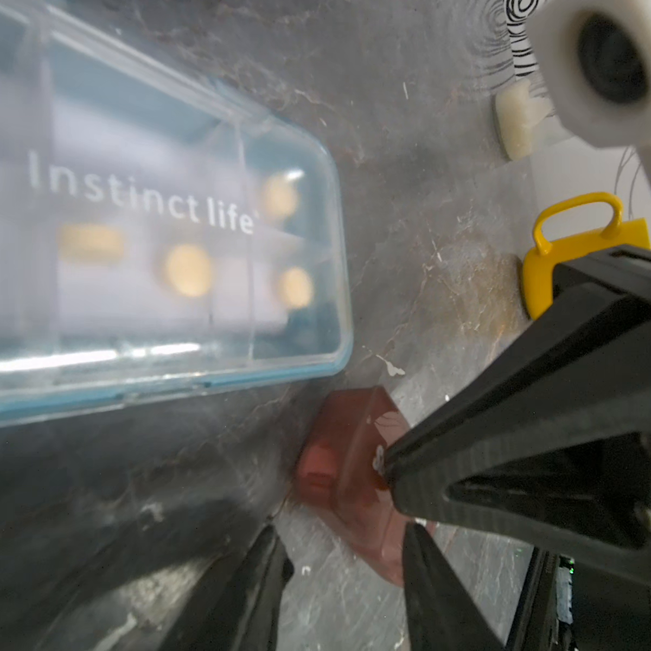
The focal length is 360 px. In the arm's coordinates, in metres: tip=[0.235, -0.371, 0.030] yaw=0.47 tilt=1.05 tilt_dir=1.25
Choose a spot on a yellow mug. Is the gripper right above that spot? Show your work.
Yellow mug: at (540, 271)
Spot straight below the gripper: (323, 531)
Gap right in the picture: about 0.284 m
Gap up in the picture: about 0.144 m
Picture right, in the arm's axes = (cos(yaw), sin(yaw)) = (cos(0.47), sin(0.47)) = (0.892, 0.453)
Picture up, in the arm's axes = (-sin(yaw), cos(yaw)) = (-0.453, 0.892)
Move = gap right * picture right + gap up * picture up = 0.284 * (0.892, 0.453) + 0.144 * (-0.453, 0.892) = (0.188, 0.257) m
Target = tip + move = (0.235, -0.371) + (0.188, 0.257) = (0.423, -0.114) m
Length of the move = sqrt(0.188^2 + 0.257^2) = 0.318 m
Lined up (within 0.02 m)? 0.318 >= 0.02, so no
